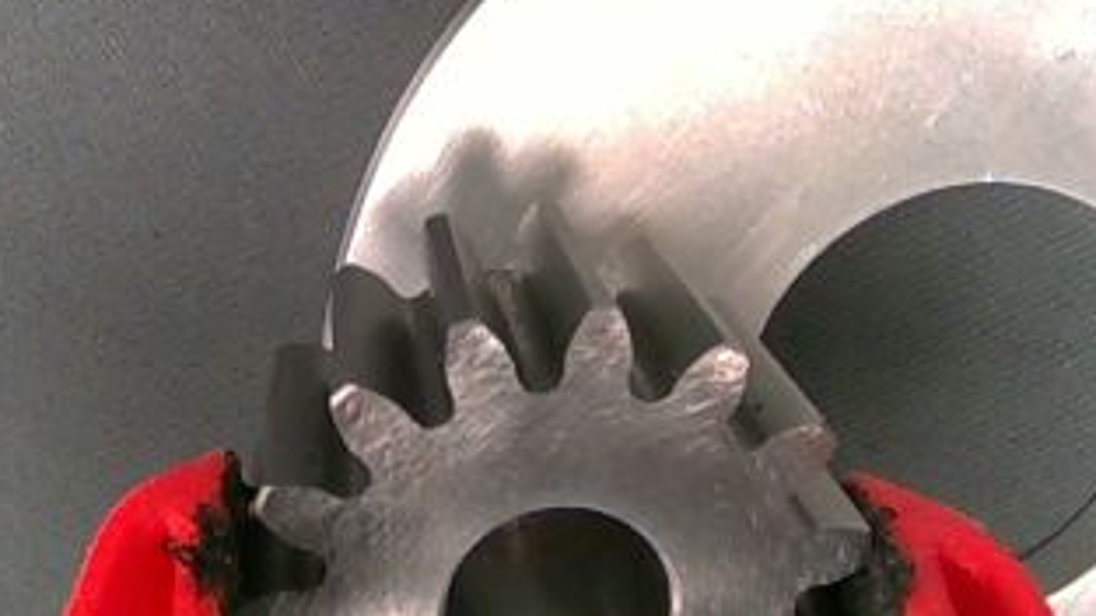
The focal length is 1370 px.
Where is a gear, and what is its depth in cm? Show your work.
Location: (576, 530)
Edge pixels: (276, 533), (856, 565)
Size in pixels = sqrt((856 - 276)^2 + (565 - 533)^2) = 581 px
Physical size: about 3.8 cm
Depth = focal length * physical size / size in pixels = 1370 * 3.8 / 581 = 9.0 cm
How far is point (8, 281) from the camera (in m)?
0.14
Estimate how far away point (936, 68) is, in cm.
13.6
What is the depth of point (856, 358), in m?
0.15
